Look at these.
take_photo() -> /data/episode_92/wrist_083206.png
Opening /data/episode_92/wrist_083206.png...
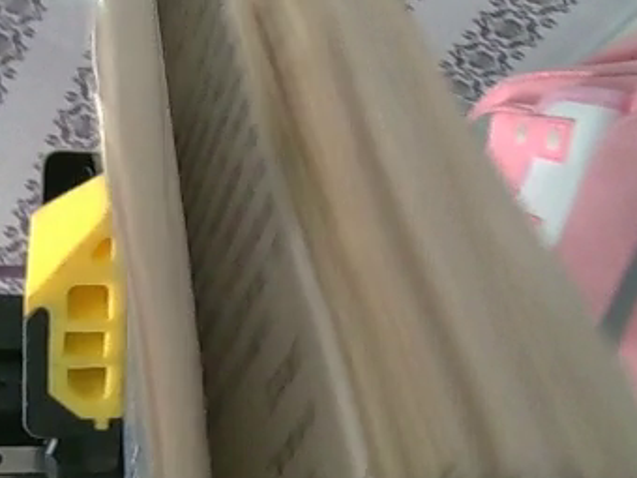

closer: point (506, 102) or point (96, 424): Point (96, 424)
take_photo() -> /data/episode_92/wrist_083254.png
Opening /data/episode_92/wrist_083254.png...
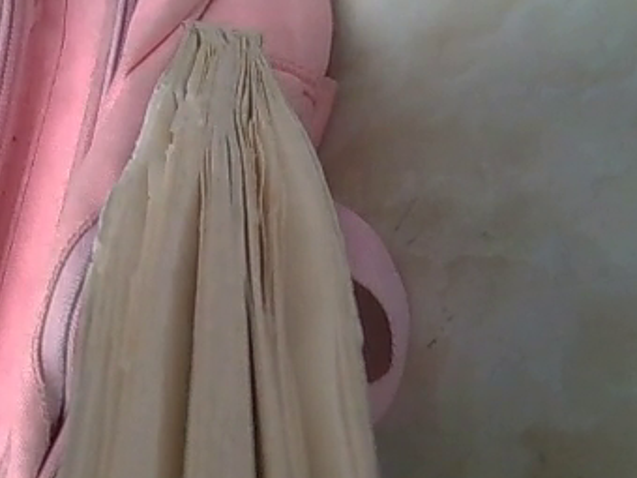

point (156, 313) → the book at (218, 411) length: 13 millimetres
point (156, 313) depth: 75 millimetres
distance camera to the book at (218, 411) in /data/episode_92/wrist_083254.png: 68 millimetres
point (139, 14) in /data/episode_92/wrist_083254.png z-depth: 212 millimetres
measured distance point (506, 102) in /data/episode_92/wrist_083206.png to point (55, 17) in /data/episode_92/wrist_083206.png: 580 millimetres
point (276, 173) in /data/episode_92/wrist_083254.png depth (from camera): 88 millimetres
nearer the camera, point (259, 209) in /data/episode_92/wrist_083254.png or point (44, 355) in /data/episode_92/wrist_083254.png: Point (259, 209) in /data/episode_92/wrist_083254.png
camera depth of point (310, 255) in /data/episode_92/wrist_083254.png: 81 millimetres
